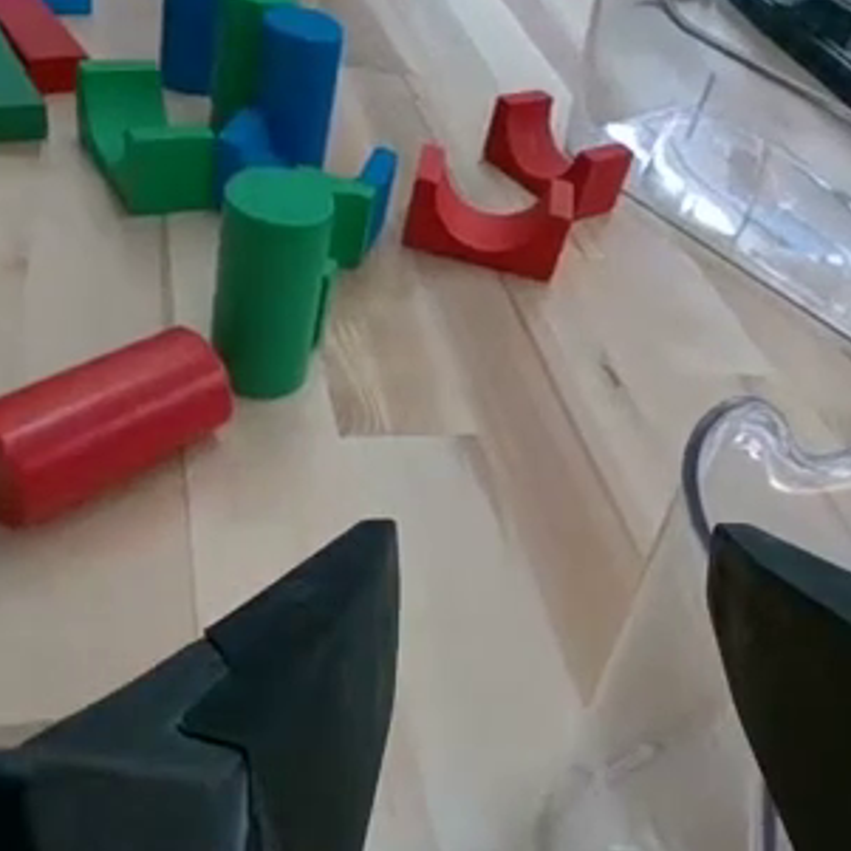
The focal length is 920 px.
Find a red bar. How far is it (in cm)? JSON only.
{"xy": [4, 1], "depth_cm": 38.5}
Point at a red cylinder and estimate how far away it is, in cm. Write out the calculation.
Position in the image: (97, 422)
Endpoints: (69, 368), (116, 483)
Apparent size = √((116 - 69)² + (483 - 368)²) = 124 px
True size ≈ 3.0 cm
Distance from the camera = focal length · true size / apparent size = 920 · 3.0 / 124 = 22.3 cm
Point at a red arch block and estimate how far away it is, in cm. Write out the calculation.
Position in the image: (513, 241)
Endpoints: (410, 192), (566, 235)
Apparent size = √((566 - 410)² + (235 - 192)²) = 162 px
True size ≈ 6.1 cm
Distance from the camera = focal length · true size / apparent size = 920 · 6.1 / 162 = 34.6 cm
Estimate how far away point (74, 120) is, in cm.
35.8
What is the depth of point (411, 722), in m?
0.208
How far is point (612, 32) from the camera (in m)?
0.424
